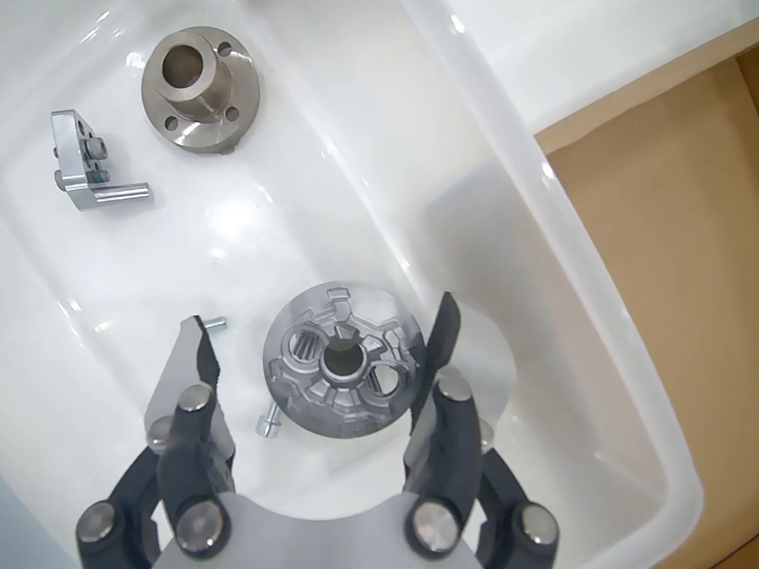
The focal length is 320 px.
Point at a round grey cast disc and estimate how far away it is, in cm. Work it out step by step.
Position in the image: (342, 370)
Endpoints: (263, 359), (423, 359)
Apparent size = 423 − 263 = 160 px
True size ≈ 5.6 cm
Distance from the camera = focal length × true size ÷ apparent size = 320 × 5.6 ÷ 160 = 11.2 cm
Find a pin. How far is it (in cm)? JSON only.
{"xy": [125, 194], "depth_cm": 15.1}
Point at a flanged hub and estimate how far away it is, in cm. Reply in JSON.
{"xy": [202, 96], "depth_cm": 13.7}
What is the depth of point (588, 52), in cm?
15.0
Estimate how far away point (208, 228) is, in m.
0.16
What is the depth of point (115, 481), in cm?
17.1
